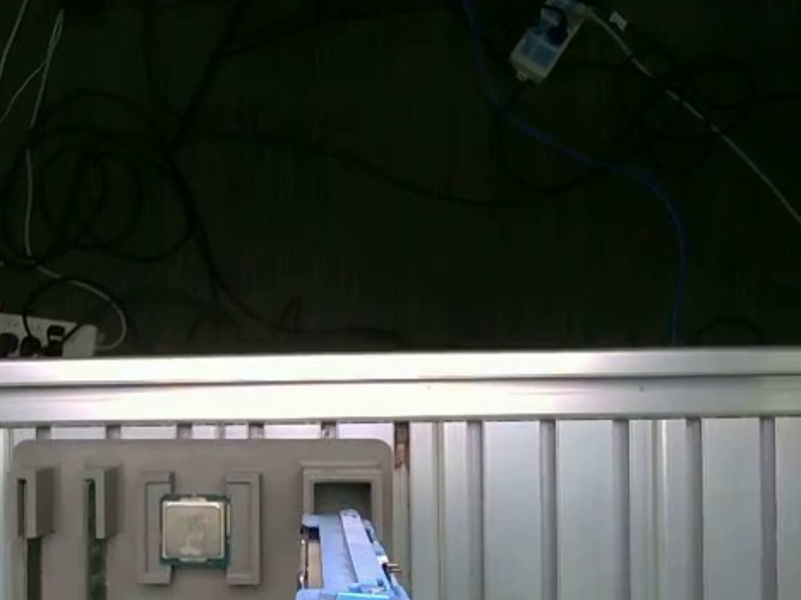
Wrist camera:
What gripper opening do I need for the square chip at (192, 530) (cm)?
3.6
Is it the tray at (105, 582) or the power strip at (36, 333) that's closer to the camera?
tray
